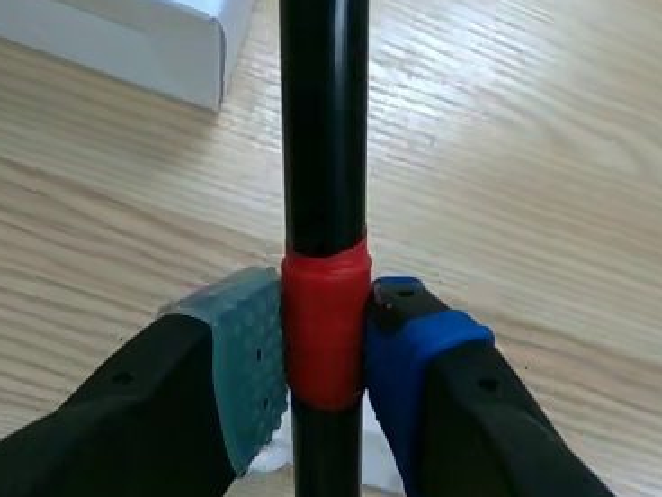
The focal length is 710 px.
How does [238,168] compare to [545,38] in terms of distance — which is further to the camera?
[545,38]

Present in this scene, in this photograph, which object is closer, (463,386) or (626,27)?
(463,386)

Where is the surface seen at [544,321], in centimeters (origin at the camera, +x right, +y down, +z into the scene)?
(9.0, 3.1, 29.0)

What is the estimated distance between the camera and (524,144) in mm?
298

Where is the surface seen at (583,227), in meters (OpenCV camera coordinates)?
(0.110, -0.009, 0.299)

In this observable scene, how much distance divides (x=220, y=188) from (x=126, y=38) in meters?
0.06

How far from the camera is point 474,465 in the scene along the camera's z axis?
0.259 ft

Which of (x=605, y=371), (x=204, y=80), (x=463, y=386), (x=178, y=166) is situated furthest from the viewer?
(x=605, y=371)

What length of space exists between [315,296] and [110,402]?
0.127 ft

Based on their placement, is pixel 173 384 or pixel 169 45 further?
pixel 169 45

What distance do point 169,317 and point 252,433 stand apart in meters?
0.03

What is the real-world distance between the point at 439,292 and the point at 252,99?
4.15 inches

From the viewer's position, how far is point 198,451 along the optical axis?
0.324 ft

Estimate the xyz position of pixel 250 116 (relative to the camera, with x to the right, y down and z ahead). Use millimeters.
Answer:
(-30, -51, 277)

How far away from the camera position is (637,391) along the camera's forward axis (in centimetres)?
29.5

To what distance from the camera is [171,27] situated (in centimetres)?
21.2

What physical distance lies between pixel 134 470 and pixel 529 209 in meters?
0.24

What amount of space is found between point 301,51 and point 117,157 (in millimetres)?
182

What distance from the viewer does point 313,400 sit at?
0.12 meters

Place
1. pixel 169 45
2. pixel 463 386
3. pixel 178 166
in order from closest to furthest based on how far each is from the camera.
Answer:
1. pixel 463 386
2. pixel 169 45
3. pixel 178 166

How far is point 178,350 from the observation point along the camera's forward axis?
0.09 m

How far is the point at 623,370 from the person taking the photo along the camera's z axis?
0.29 metres

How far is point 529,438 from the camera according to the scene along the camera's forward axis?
0.07 meters
